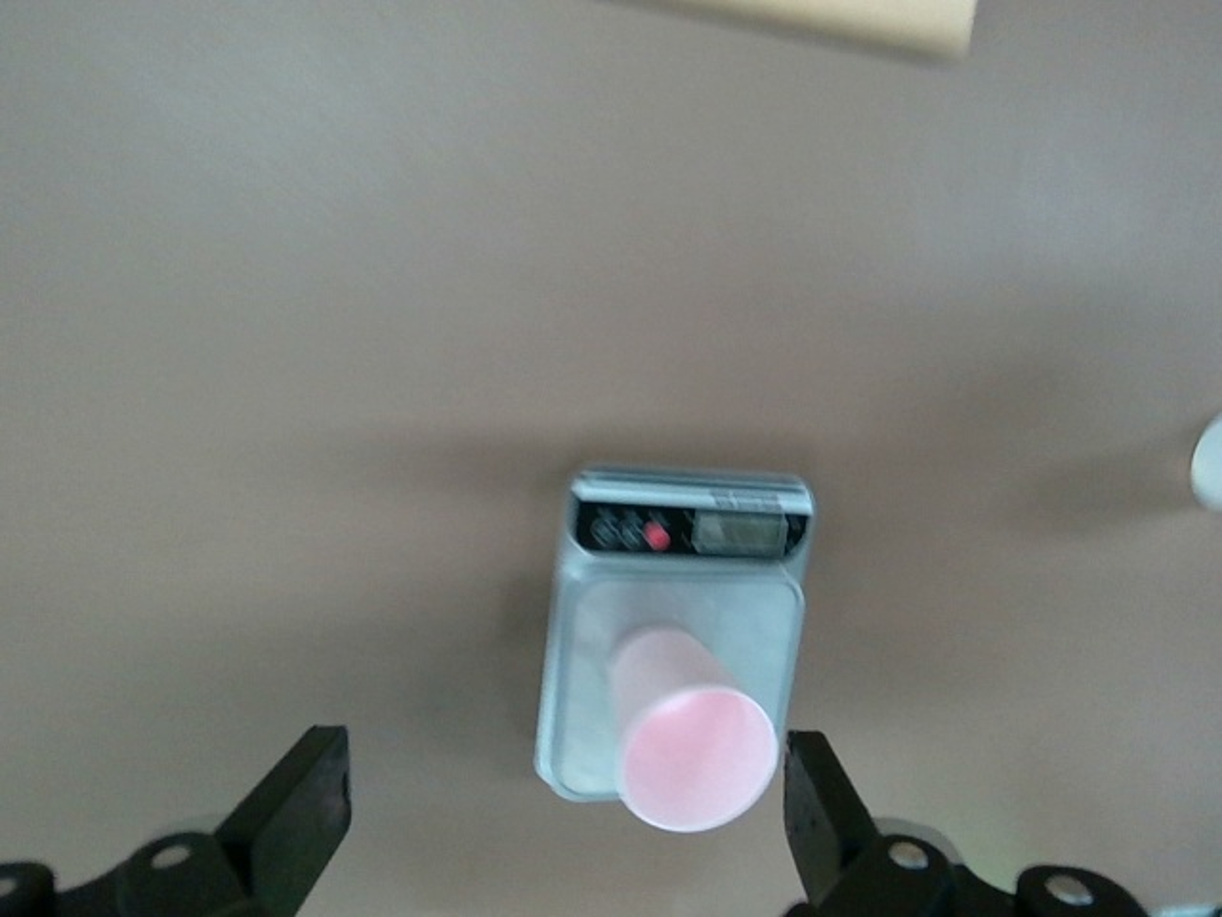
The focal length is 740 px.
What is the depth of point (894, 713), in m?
0.51
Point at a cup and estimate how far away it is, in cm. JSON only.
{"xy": [697, 744], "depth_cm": 33.9}
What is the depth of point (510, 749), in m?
0.46
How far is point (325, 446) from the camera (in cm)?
38.6
